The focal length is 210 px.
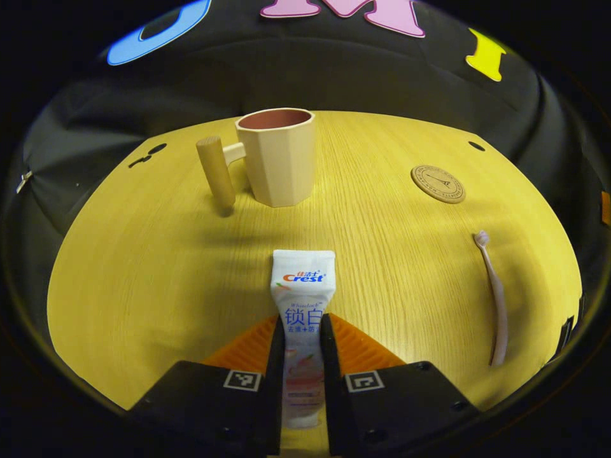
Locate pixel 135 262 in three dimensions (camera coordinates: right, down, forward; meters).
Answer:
(-0.195, 0.042, 0.171)

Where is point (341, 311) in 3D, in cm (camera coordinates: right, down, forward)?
(2.8, 7.3, 14.6)

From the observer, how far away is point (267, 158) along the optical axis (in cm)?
16.7

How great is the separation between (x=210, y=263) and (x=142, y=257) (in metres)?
0.097

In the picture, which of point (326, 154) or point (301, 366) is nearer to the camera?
point (301, 366)

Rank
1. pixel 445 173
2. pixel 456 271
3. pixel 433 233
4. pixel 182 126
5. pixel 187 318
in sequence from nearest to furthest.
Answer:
1. pixel 187 318
2. pixel 456 271
3. pixel 433 233
4. pixel 445 173
5. pixel 182 126

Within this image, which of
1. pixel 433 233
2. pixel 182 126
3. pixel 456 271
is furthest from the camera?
pixel 182 126

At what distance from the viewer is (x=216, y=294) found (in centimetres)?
15.5

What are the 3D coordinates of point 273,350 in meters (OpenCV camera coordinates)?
(-0.017, 0.073, 0.090)

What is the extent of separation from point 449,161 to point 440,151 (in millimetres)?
42

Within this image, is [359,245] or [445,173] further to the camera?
[445,173]

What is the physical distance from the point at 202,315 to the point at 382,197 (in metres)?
0.233

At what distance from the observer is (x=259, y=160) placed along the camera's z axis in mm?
170

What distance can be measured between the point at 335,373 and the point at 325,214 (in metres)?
0.168

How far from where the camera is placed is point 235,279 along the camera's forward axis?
0.541ft

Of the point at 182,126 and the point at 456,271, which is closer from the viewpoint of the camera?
the point at 456,271

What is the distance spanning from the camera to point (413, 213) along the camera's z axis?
0.209 metres

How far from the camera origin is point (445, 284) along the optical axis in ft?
0.504

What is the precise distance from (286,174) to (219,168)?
0.062 m

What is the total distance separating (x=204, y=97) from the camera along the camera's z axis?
14.13 inches

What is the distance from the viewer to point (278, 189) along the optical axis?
19.8 cm

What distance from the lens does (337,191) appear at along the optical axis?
232mm

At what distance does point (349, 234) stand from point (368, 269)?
4.4 centimetres
